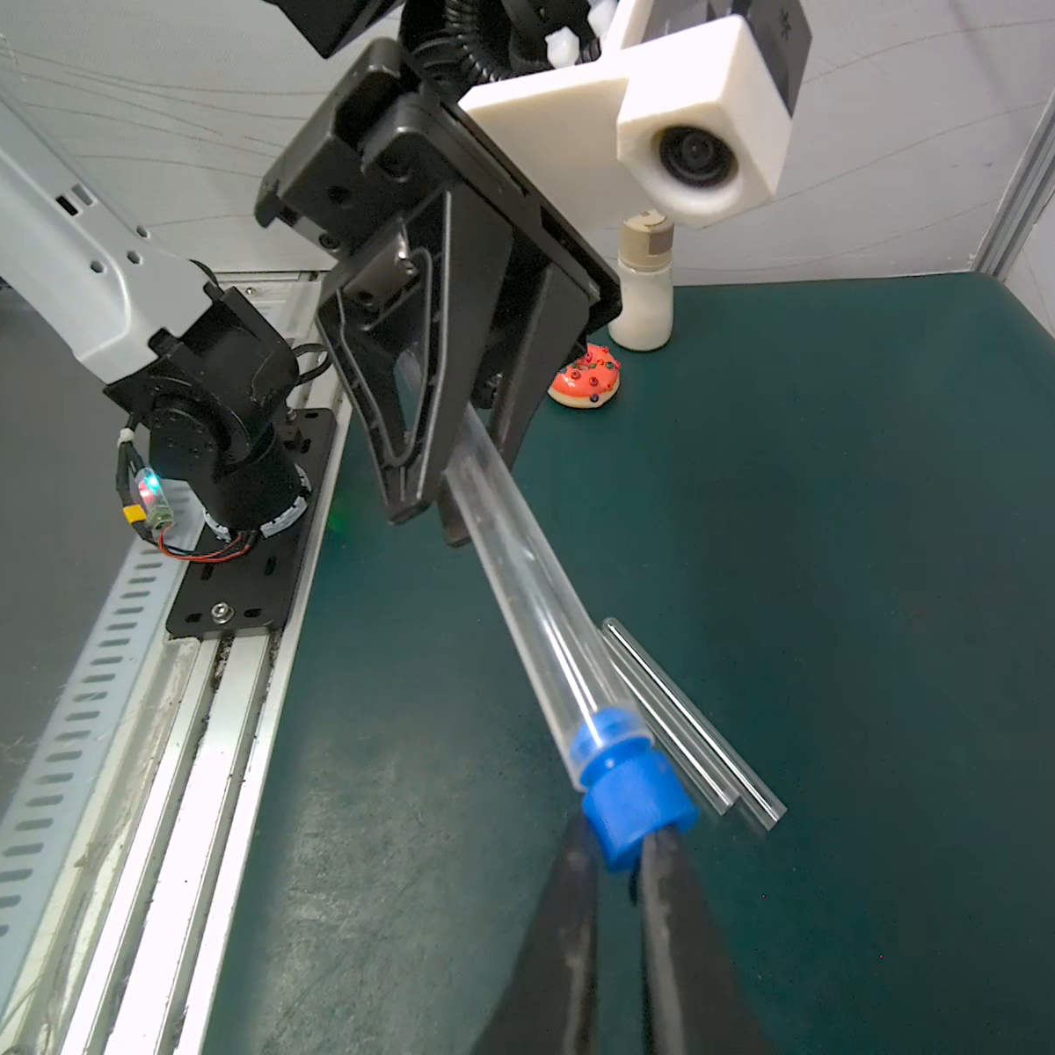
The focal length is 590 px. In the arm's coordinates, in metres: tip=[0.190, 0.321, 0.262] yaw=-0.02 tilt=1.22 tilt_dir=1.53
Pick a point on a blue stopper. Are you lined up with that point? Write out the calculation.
Blue stopper: pixel (626, 802)
Spot straight below the gripper: (613, 852)
Error right in the image: about 0.001 m
Error up in the image: about 0.004 m
Image right, in the arm's axes = (cos(yaw), sin(yaw)) = (cos(-0.02), sin(-0.02)) = (1.000, -0.020)
Image up, in the arm's axes = (-sin(yaw), cos(yaw)) = (0.020, 1.000)
Move = error right * image right + error up * image up = 0.001 * (1.000, -0.020) + 0.004 * (0.020, 1.000) = (0.001, 0.004) m
Target = tip + move = (0.190, 0.321) + (0.001, 0.004) = (0.191, 0.325) m
Length of the move = sqrt(0.001^2 + 0.004^2) = 0.004 m
Lined up (within 0.02 m)? 0.004 < 0.02, so yes
